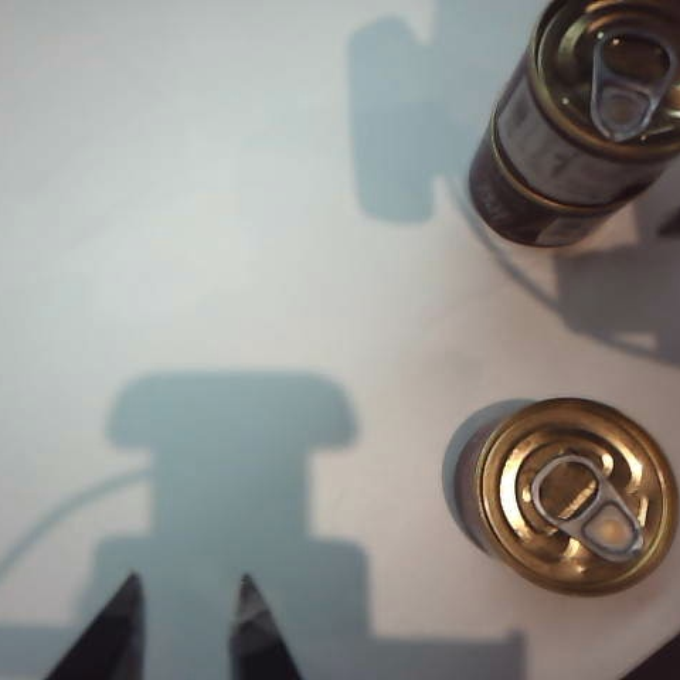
- How much do the fingers need to go left or right to get in line with the pull-tab lid @ [575, 488]?
Options: 0.10 m to the right | 0.10 m to the left
- 0.10 m to the right
- If the gripper moves 0.2 m in the direction it points, is it still short of the pull-tab lid @ [575, 488], or not?
Options: Yes | No
- No
